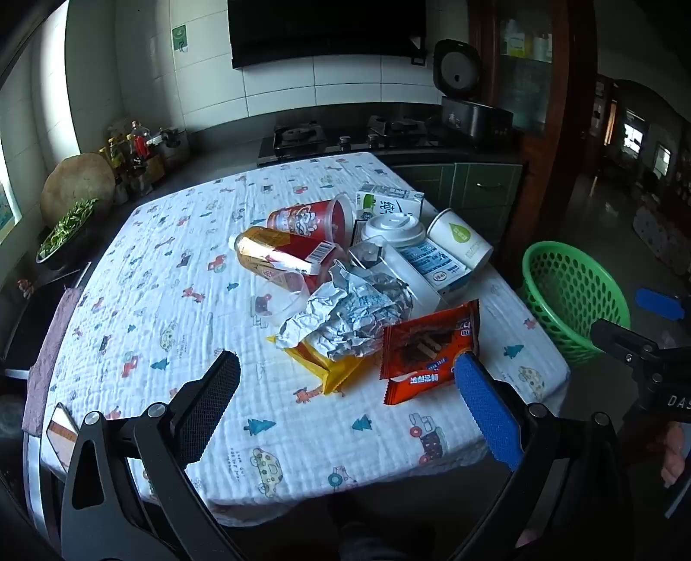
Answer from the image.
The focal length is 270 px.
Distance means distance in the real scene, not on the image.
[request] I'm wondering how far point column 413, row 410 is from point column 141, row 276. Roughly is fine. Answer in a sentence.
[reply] The distance is about 50 cm.
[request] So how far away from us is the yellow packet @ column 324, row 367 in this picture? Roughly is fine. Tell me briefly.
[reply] Close to 24 cm.
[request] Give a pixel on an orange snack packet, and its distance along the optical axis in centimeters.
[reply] column 427, row 349, 23 cm
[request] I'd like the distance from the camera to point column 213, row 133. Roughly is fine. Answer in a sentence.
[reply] The camera is 102 cm from point column 213, row 133.
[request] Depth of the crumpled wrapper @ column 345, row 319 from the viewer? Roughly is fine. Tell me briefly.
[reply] Around 22 cm.
